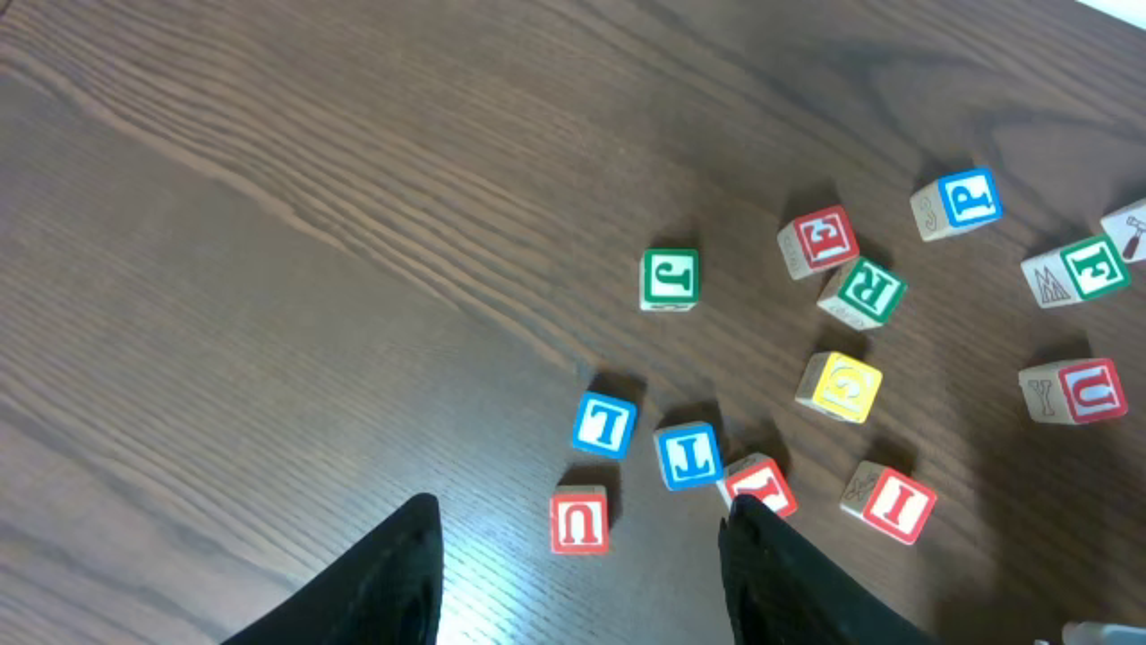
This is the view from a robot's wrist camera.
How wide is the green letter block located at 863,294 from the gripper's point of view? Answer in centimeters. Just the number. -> 3.5
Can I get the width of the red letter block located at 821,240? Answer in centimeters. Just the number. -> 3.7
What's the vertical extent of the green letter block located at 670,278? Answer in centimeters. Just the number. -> 3.1
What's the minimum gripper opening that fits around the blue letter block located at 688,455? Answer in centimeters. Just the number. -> 3.1
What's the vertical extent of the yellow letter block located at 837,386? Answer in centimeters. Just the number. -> 3.1
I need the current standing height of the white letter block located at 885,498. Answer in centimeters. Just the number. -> 3.1
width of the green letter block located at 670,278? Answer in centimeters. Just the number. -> 3.1
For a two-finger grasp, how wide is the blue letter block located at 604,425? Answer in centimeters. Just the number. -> 3.0
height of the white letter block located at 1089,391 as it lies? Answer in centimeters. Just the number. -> 3.1
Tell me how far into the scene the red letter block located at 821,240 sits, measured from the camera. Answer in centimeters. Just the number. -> 32.0
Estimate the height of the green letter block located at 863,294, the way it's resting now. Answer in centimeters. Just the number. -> 3.0
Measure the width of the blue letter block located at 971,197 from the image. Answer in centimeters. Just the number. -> 3.0
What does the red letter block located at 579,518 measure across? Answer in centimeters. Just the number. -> 3.0
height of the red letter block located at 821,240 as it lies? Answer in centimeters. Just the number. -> 3.1
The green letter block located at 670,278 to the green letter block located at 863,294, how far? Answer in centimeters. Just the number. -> 10.6
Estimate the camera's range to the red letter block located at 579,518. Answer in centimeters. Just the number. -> 30.8
